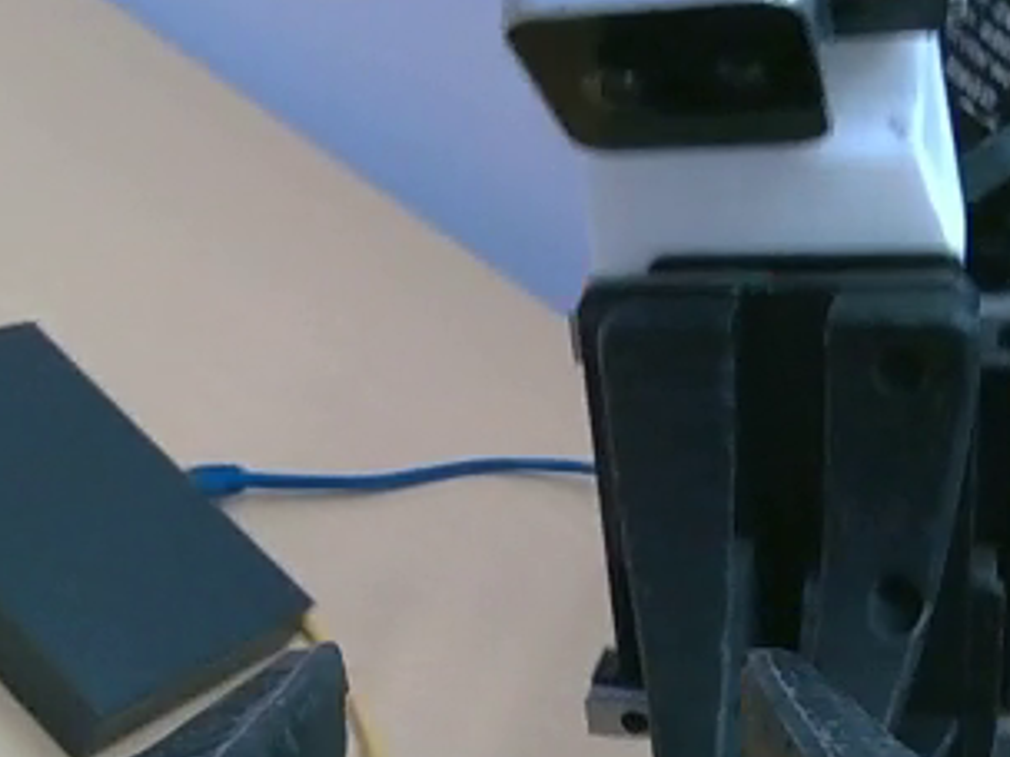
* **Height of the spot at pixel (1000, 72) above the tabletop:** 30.5 cm
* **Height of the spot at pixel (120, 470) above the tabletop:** 2.6 cm
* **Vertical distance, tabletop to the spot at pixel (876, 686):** 24.3 cm
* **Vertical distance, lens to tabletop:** 33.3 cm
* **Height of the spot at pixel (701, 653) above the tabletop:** 23.0 cm
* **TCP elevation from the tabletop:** 24.1 cm
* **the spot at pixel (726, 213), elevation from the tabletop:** 27.3 cm
